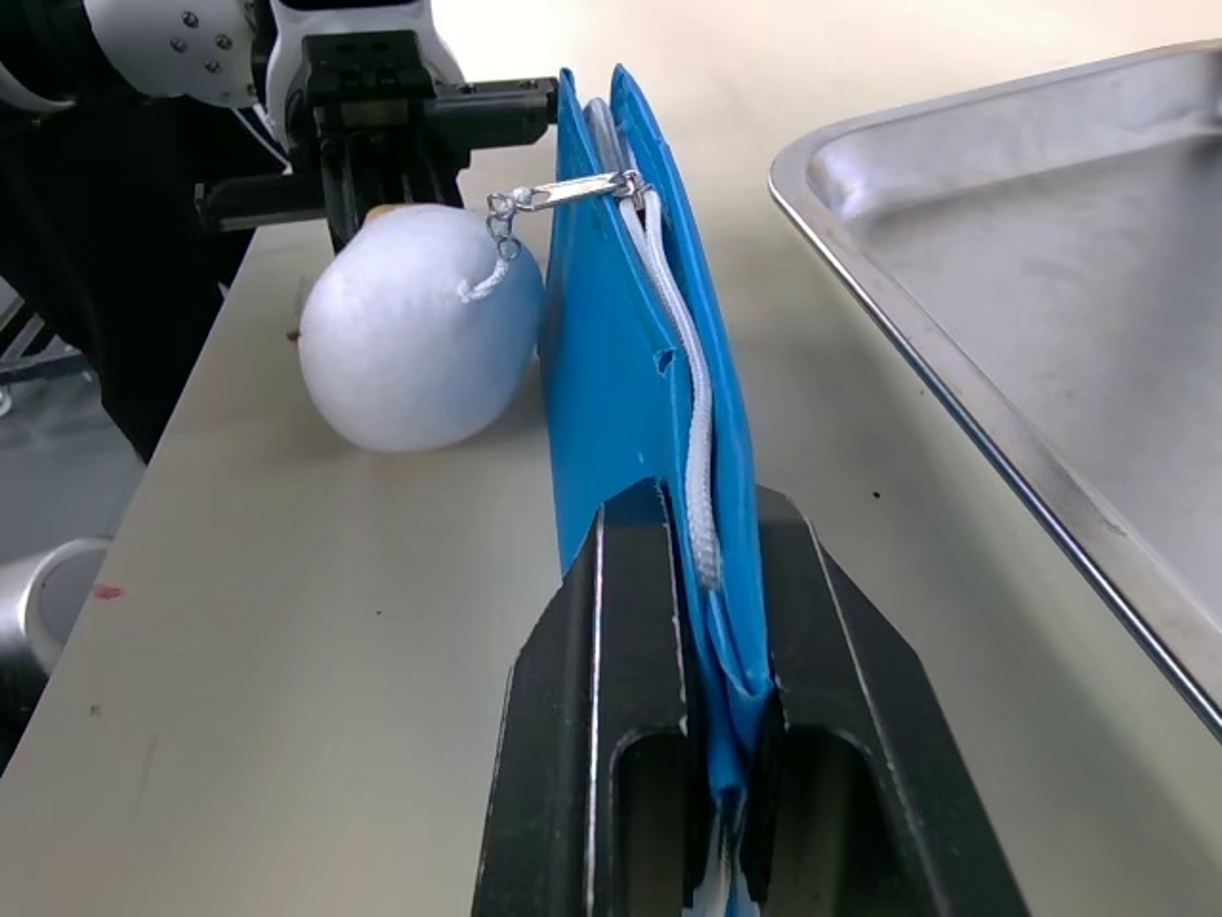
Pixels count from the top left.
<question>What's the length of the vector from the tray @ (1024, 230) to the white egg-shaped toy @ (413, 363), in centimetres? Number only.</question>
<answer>20.4</answer>
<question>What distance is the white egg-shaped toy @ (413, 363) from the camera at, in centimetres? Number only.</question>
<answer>16.3</answer>
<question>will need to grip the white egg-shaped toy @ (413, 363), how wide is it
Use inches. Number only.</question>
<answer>1.9</answer>
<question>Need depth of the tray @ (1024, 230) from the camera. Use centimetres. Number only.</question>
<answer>24.4</answer>
